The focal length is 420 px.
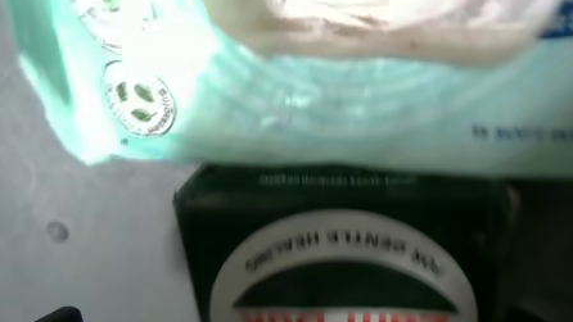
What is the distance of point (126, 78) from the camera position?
0.232ft

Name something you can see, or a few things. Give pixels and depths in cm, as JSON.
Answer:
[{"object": "silver oval label", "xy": [344, 294], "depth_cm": 8.4}, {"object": "pale green soft wipes packet", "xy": [325, 69], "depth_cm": 6.6}]

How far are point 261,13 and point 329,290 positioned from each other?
0.177ft

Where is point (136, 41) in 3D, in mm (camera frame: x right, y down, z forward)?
(-24, -19, 67)

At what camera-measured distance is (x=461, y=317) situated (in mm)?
82

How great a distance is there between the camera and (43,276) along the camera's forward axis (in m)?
0.12

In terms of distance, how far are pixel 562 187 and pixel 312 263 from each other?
6.0 cm

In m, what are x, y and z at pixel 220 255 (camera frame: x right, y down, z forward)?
(-0.014, 0.020, 0.085)

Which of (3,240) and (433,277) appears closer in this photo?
(433,277)

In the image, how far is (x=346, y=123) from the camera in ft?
0.23

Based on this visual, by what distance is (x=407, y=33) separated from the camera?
61 mm

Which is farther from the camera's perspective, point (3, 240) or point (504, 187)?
point (3, 240)

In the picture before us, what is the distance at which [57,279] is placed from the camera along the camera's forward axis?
0.398ft

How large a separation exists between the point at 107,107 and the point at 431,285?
0.07 m

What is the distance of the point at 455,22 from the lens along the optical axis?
0.06 metres

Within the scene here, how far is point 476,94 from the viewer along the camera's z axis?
0.209ft
